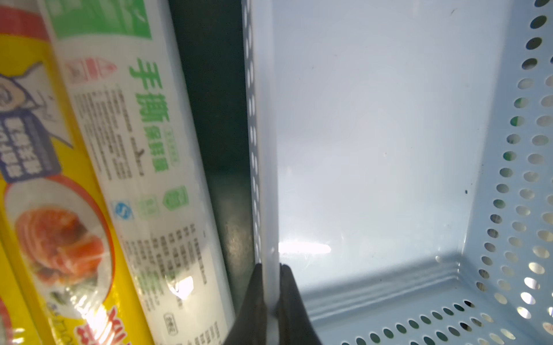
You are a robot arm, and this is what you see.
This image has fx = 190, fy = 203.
Are the camera and the basket near (373, 134) more than 0.4 m apart? Return a boolean.
False
Distance, the spot at pixel (327, 180) to the basket near (373, 134)? Round it. Tell me briefly.
Looks like 0.05 m.
Of the two, the spot at pixel (163, 26) and the spot at pixel (327, 180), which one is farther back? Answer in a sentence.
The farther one is the spot at pixel (327, 180).
depth from camera for the spot at pixel (66, 61)
Round it. Answer in a sentence.
The camera is 0.07 m from the spot at pixel (66, 61).
What's the depth to the spot at pixel (279, 268)? Round it. Tell me briefly.
Depth: 0.08 m.
Order the spot at pixel (223, 223) and the spot at pixel (139, 255) by distance to the camera: which is closest? Answer in a sentence.
The spot at pixel (139, 255) sits closer.
Can you tell how far the spot at pixel (317, 20) is from the camera? Round it. Answer in a sentence.
It's 0.12 m away.
